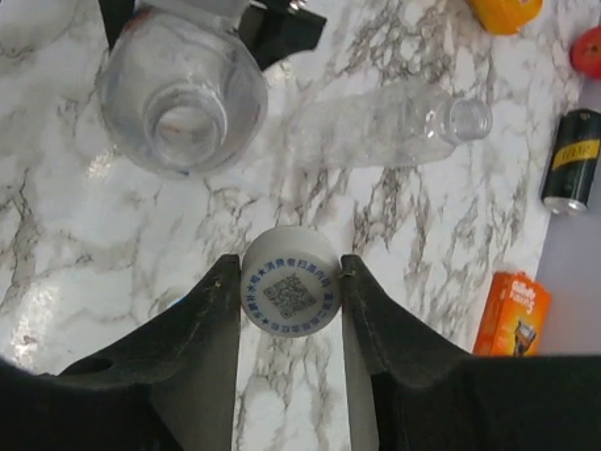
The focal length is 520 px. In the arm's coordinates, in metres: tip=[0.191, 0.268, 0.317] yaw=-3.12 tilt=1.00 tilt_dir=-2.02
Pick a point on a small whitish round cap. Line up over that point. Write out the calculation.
Small whitish round cap: at (291, 263)
Where the gripper would land: (292, 268)
Gap right in the image ≈ -0.008 m
Gap up in the image ≈ 0.003 m
Image right, in the arm's axes = (cos(yaw), sin(yaw)) = (cos(-3.12), sin(-3.12)) = (-1.000, -0.022)
Image up, in the arm's axes = (-sin(yaw), cos(yaw)) = (0.022, -1.000)
Move = gap right × image right + gap up × image up = -0.008 × (-1.000, -0.022) + 0.003 × (0.022, -1.000) = (0.008, -0.003) m
Target = tip + move = (0.191, 0.268) + (0.008, -0.003) = (0.199, 0.265) m
Distance to move = √(0.008² + (-0.003)²) = 0.009 m
Lined up before the move (within 0.02 m)? 0.009 < 0.02, so yes
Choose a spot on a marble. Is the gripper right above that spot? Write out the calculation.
Marble: at (37, 246)
Where the gripper would land: (292, 268)
Gap right in the image ≈ -0.031 m
Gap up in the image ≈ -0.018 m, after correcting for the viewing angle (in raw pixels, the point is above the landing spot)
Image right, in the arm's axes = (cos(yaw), sin(yaw)) = (cos(-3.12), sin(-3.12)) = (-1.000, -0.022)
Image up, in the arm's axes = (-sin(yaw), cos(yaw)) = (0.022, -1.000)
Move = gap right × image right + gap up × image up = -0.031 × (-1.000, -0.022) + (-0.018) × (0.022, -1.000) = (0.031, 0.019) m
Target = tip + move = (0.191, 0.268) + (0.031, 0.019) = (0.222, 0.287) m
Distance to move = √(0.031² + 0.019²) = 0.036 m
Lined up (within 0.02 m)? 0.036 ≥ 0.02, so no
